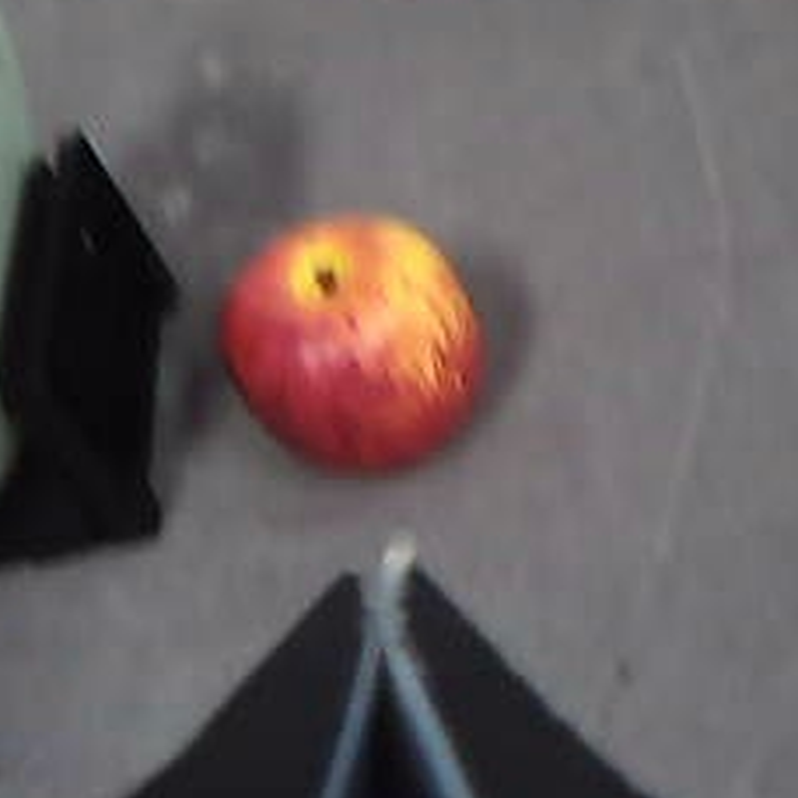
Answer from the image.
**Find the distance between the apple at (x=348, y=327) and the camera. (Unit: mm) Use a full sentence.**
The apple at (x=348, y=327) sits 438 mm from the camera.

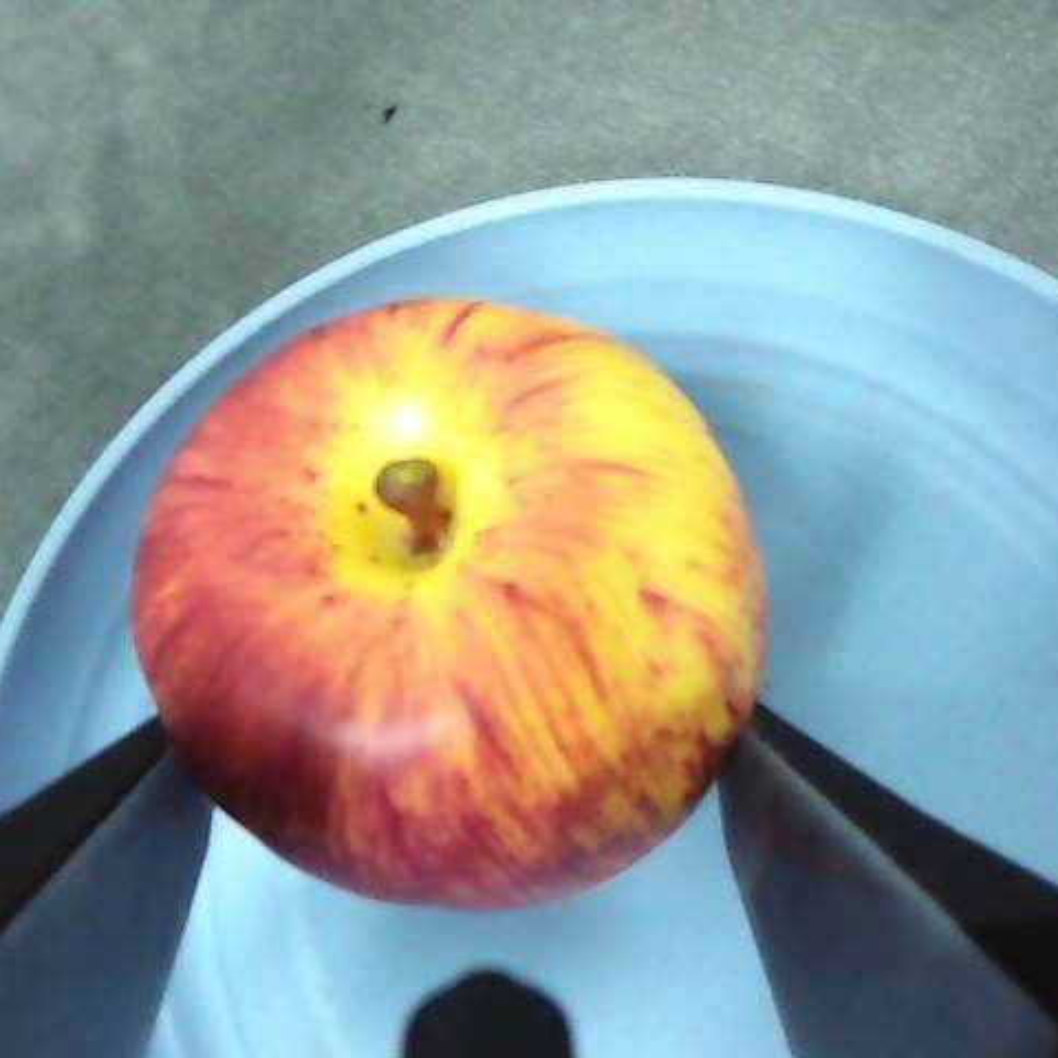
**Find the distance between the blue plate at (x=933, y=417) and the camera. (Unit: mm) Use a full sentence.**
The blue plate at (x=933, y=417) sits 159 mm from the camera.

